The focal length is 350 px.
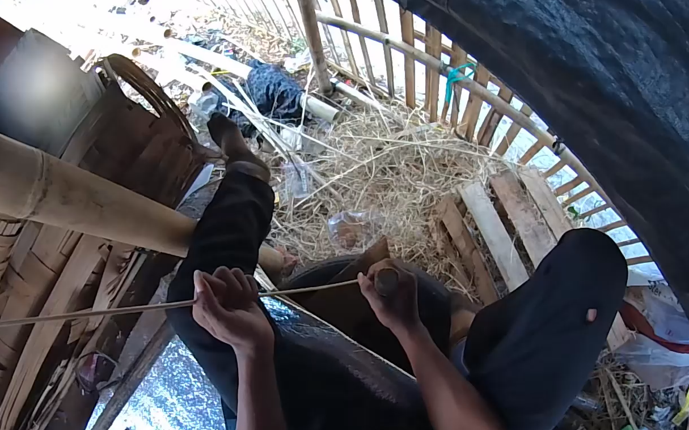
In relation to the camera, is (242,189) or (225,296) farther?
(242,189)

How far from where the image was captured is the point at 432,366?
1.423ft

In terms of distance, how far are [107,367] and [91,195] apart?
54.4cm

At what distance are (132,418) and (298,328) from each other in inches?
18.34

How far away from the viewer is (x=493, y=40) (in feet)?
1.79

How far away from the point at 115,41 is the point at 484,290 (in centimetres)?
267.7

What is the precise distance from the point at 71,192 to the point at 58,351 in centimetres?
39.7

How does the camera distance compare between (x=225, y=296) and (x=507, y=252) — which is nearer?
(x=225, y=296)

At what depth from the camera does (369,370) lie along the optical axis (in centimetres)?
57.1

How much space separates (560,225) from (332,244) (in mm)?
730

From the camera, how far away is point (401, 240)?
108.2 cm

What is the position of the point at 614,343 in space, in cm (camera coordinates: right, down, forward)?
(76.7, 32.5, 70.4)

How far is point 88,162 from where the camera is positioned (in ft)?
1.54

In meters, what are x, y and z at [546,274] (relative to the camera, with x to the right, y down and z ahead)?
(0.259, 0.068, 0.385)

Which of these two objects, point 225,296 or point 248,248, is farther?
point 248,248

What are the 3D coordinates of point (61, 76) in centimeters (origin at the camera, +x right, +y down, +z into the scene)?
(-81.2, -44.2, 71.2)

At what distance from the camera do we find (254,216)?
644mm

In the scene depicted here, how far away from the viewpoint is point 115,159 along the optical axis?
47.9 centimetres

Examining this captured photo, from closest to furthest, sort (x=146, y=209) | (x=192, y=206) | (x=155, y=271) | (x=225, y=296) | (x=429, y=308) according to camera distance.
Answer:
1. (x=225, y=296)
2. (x=146, y=209)
3. (x=155, y=271)
4. (x=429, y=308)
5. (x=192, y=206)

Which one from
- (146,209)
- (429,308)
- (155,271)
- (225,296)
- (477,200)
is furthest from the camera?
(477,200)

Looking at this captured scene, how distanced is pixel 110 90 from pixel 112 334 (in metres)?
0.56

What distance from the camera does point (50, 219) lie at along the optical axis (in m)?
0.31

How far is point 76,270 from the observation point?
0.49 m
